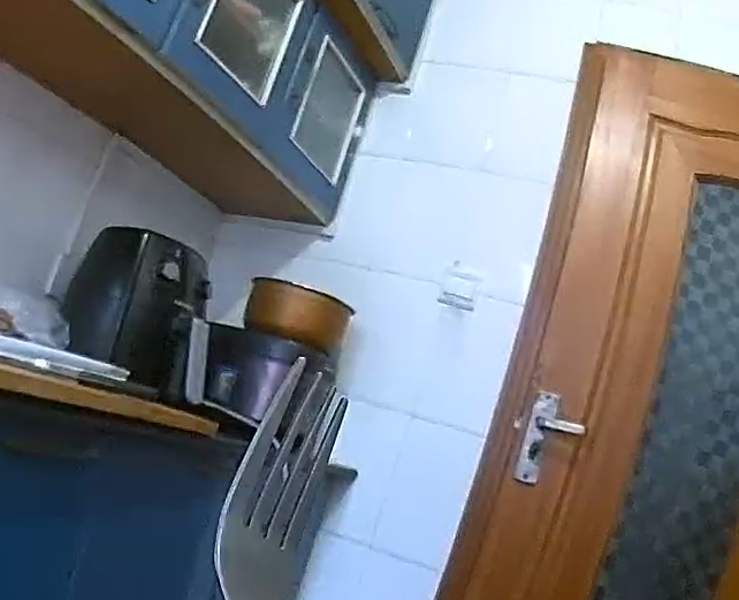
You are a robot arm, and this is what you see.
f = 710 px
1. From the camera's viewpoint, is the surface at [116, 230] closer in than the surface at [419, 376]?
yep
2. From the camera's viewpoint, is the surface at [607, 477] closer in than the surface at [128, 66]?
nope
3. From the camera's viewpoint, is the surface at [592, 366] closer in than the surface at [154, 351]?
nope
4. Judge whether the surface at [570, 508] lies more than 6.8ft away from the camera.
nope
